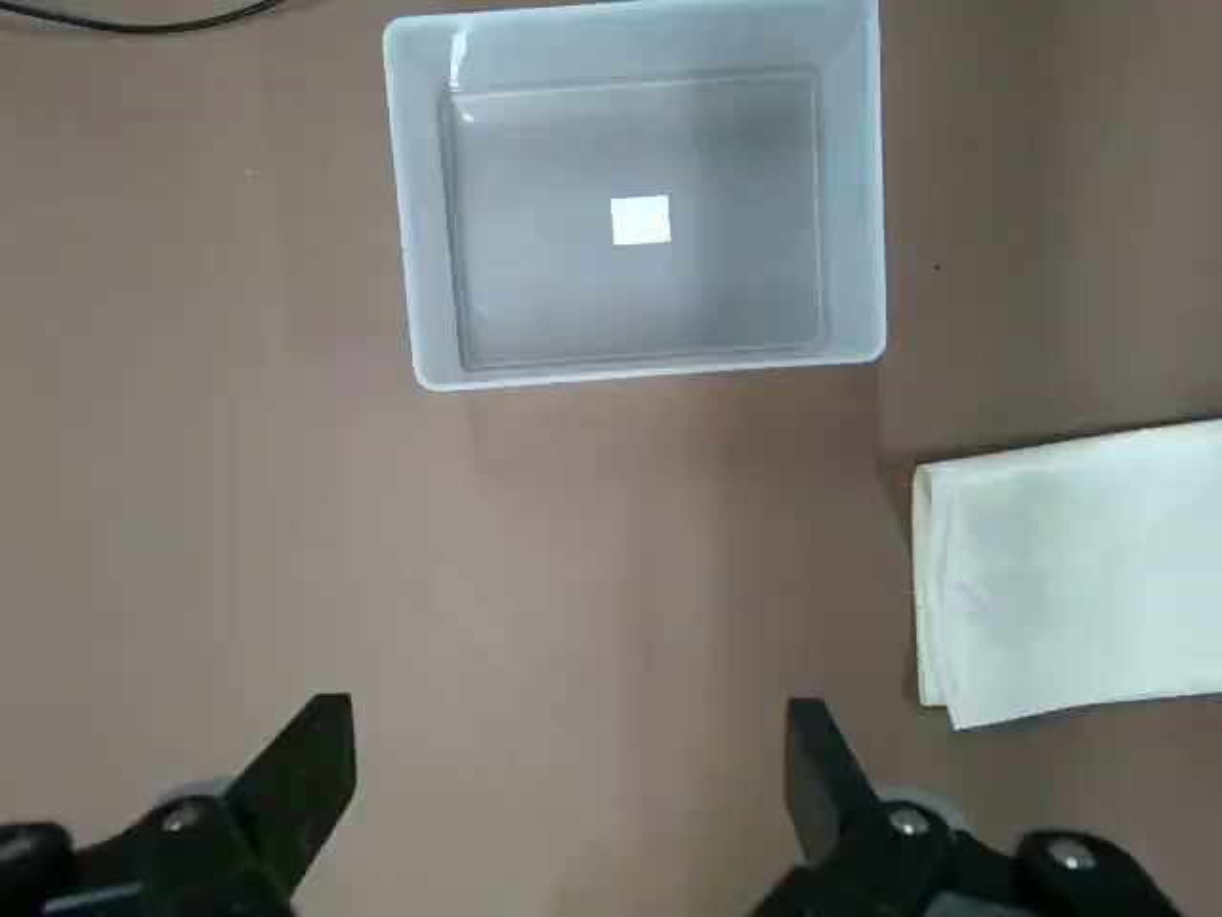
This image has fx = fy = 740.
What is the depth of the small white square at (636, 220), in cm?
59.7
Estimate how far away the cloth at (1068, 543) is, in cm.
63.8
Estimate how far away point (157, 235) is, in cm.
59.0
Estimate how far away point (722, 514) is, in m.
0.62
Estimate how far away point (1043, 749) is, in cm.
64.4
